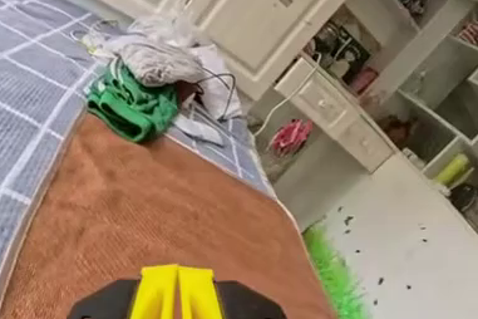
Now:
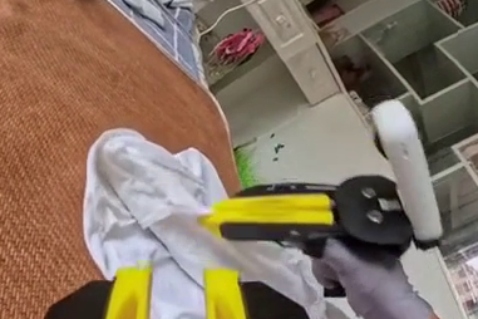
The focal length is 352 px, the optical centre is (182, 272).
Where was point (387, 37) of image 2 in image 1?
[423, 85]
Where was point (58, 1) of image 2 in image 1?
[135, 157]
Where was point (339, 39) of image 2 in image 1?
[380, 101]
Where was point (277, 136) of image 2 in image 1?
[345, 208]
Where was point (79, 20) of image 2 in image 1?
[156, 171]
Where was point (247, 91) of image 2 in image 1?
[308, 171]
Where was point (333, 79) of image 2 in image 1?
[384, 143]
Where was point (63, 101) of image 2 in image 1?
[163, 256]
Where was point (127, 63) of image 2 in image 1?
[202, 199]
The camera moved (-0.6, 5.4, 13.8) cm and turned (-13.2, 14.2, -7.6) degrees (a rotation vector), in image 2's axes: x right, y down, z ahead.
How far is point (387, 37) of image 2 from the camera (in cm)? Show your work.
In image 1: (423, 85)
Lens distortion: too large to triangulate
Estimated depth ≈ 207.7 cm
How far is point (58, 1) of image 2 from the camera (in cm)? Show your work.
In image 1: (135, 157)
Lens distortion: too large to triangulate
Estimated depth ≈ 53.0 cm
